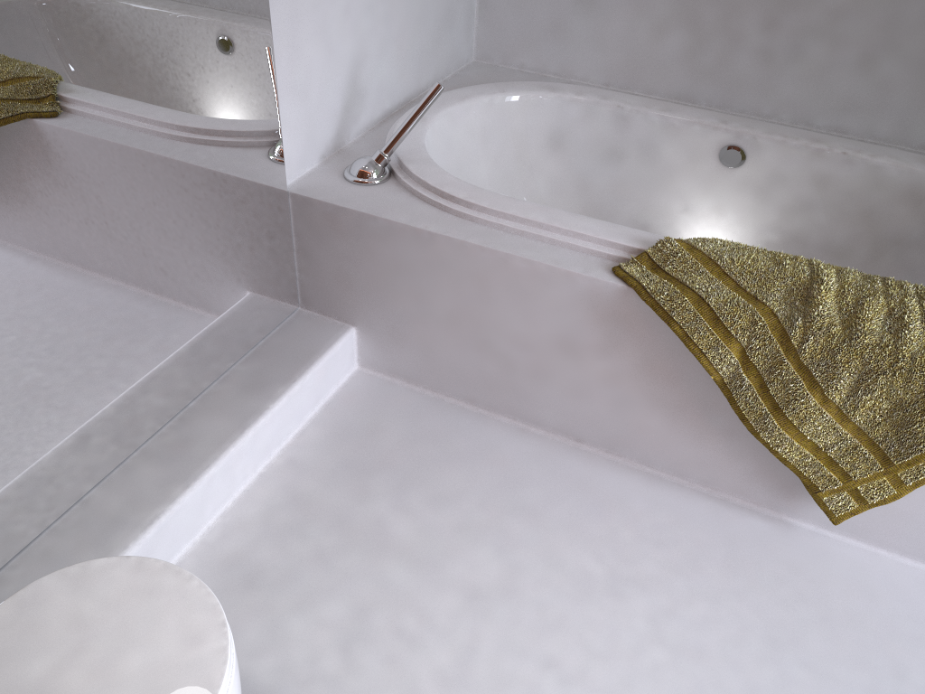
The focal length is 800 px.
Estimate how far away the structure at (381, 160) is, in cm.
188.4
